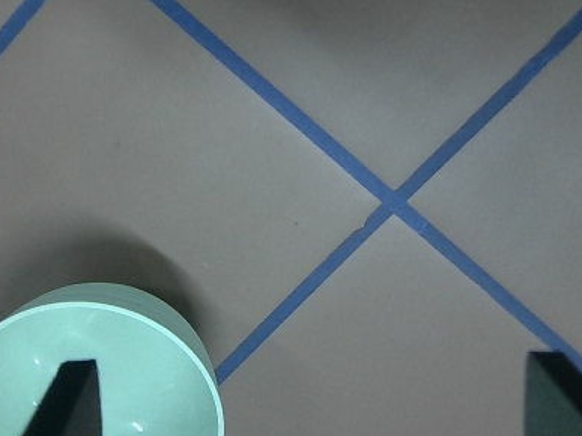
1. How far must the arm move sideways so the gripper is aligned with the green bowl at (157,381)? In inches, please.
Left 2.9 inches
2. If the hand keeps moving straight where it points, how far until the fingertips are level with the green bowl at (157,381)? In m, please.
About 0.253 metres
